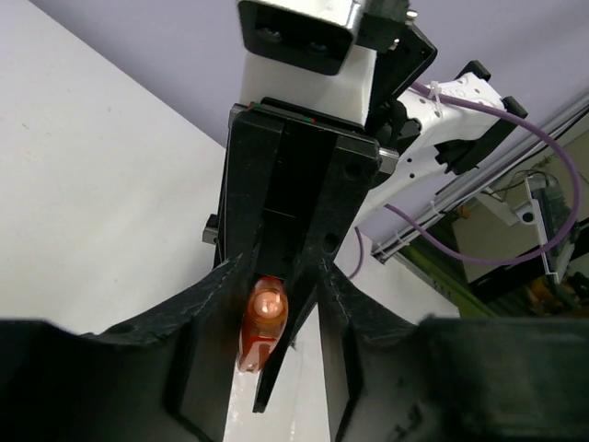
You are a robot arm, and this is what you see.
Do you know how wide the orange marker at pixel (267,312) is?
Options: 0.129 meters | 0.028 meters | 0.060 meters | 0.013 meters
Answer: 0.013 meters
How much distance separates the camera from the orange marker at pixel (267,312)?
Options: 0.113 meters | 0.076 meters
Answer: 0.113 meters
